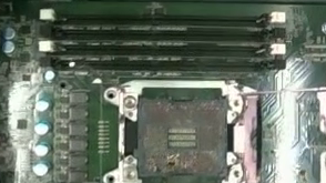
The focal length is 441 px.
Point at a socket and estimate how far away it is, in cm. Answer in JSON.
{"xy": [178, 137], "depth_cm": 29.2}
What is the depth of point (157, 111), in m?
0.292
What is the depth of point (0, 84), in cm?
29.4
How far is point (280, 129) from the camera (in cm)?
29.6
